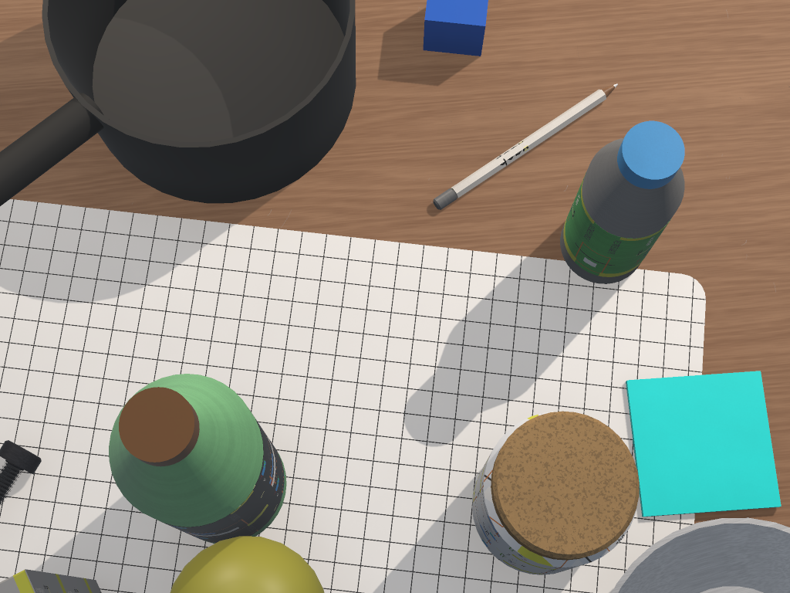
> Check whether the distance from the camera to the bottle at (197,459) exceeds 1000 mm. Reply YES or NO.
NO
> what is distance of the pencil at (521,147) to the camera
733 mm.
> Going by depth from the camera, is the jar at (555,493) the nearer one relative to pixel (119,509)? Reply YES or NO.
YES
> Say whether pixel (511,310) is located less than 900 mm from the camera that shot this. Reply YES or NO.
YES
